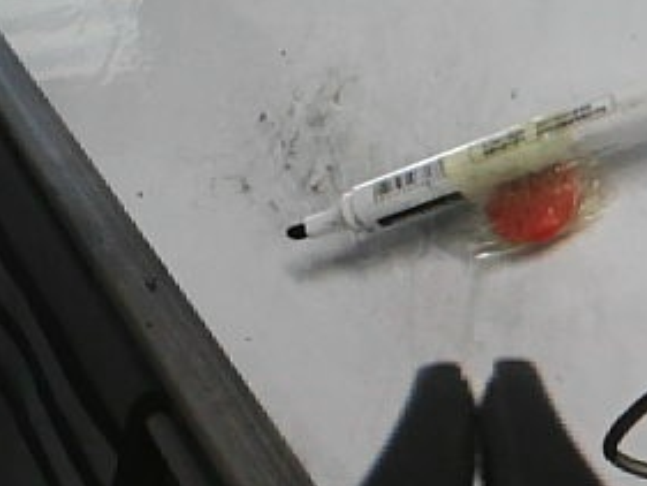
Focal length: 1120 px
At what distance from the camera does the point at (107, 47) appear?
It's about 48.4 cm away.
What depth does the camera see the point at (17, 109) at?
Maybe 48.9 cm.
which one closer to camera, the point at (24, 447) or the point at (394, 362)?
the point at (394, 362)
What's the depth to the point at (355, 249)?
Depth: 35.7 cm.
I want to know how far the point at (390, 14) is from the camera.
About 39.6 cm from the camera.
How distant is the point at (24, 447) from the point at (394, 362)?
39.9 cm or so.
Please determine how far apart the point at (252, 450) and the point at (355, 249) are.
6.7 cm
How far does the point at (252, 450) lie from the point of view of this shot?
I'd estimate 33.8 cm.
